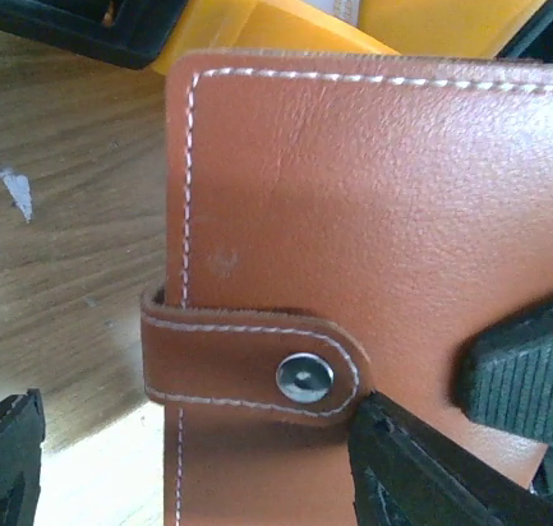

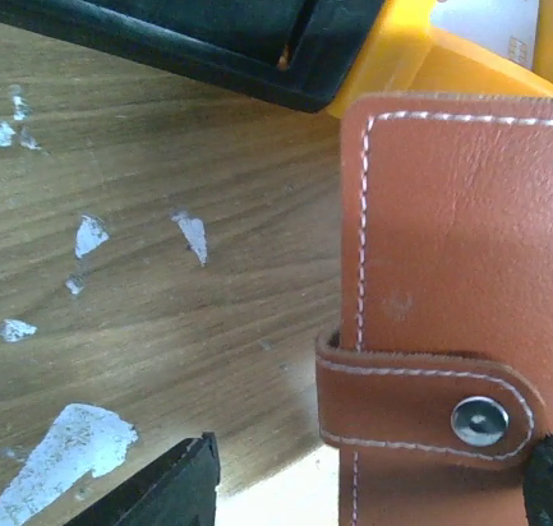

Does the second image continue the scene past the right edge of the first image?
no
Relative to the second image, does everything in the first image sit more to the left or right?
left
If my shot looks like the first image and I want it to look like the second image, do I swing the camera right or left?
left
